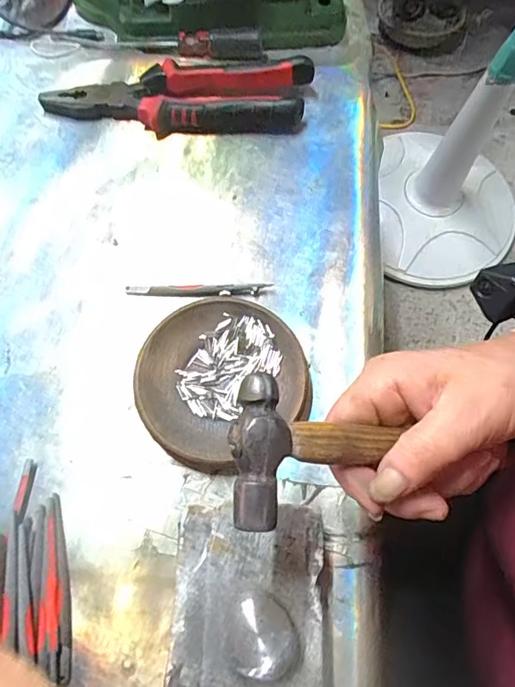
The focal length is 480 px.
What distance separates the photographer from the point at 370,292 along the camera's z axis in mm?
364

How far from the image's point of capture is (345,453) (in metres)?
0.218

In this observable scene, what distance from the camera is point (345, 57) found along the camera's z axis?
47.4cm

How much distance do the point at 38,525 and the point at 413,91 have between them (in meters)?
1.254

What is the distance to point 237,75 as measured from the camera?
0.403 metres

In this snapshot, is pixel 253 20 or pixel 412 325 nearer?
pixel 253 20

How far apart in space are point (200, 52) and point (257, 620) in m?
0.461

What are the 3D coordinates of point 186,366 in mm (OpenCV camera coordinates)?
(-49, 16, 335)

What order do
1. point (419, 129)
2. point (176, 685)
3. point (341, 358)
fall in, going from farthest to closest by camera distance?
point (419, 129) > point (341, 358) > point (176, 685)

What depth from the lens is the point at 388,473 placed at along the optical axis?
21.6cm

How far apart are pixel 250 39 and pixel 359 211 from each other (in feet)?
0.647

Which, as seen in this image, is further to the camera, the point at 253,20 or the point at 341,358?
the point at 253,20

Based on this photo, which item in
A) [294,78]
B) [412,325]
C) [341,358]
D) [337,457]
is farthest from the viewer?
[412,325]

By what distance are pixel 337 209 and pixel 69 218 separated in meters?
0.213

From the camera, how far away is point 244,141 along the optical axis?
1.330ft

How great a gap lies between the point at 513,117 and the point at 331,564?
1.223 m

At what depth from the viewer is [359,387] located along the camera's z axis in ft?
0.769

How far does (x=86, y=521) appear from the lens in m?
0.299

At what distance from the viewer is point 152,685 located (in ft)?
0.898

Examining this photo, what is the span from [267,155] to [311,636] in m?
0.346

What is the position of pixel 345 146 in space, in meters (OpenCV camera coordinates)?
(0.074, -0.166, 0.404)

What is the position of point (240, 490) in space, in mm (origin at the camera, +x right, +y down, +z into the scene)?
(-7, 60, 197)

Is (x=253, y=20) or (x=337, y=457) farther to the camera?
(x=253, y=20)
